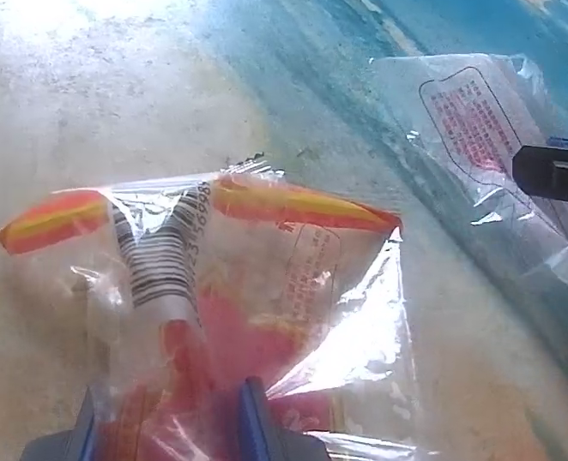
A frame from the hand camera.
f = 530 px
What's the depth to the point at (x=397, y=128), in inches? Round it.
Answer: around 8 in
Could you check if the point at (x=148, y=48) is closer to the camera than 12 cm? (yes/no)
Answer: no
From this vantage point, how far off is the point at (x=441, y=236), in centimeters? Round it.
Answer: around 18 cm
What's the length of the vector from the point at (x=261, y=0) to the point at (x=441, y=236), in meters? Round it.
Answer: around 0.14 m
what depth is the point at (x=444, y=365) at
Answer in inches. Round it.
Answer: around 6 in
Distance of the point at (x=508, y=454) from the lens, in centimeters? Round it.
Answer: around 14 cm
